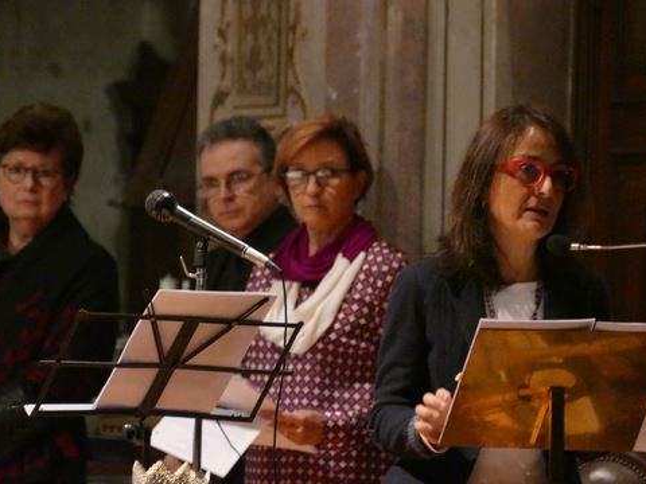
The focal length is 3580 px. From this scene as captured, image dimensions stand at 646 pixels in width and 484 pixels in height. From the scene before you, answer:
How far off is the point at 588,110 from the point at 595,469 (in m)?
2.96

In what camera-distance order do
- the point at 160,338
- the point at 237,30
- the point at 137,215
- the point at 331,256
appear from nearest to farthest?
the point at 160,338 < the point at 331,256 < the point at 237,30 < the point at 137,215

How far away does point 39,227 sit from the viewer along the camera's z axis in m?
11.7

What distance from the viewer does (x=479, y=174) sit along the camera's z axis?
8514 mm

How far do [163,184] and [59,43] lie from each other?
3.87ft

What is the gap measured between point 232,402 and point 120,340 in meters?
8.00

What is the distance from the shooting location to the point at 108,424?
16.7 meters

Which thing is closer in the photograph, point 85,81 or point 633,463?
point 633,463

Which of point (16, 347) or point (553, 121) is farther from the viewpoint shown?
point (16, 347)

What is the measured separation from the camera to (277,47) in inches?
481

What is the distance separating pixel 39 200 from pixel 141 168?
677 centimetres

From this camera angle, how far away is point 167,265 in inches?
723

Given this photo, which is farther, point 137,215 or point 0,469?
point 137,215

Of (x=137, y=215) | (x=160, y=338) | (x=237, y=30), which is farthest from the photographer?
(x=137, y=215)

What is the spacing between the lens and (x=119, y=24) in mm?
18770

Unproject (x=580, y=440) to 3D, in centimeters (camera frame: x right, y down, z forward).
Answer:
(55, 42, 761)

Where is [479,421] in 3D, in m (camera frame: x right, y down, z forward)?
(0.32, 0.37, 7.42)

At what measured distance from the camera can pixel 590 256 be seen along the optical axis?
11.6 metres

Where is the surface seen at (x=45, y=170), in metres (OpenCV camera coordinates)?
(-0.90, -0.23, 11.64)

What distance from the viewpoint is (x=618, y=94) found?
12.0 m

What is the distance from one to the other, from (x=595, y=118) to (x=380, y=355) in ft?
12.4

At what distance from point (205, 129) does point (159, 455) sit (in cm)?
117

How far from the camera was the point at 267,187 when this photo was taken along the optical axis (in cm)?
1129
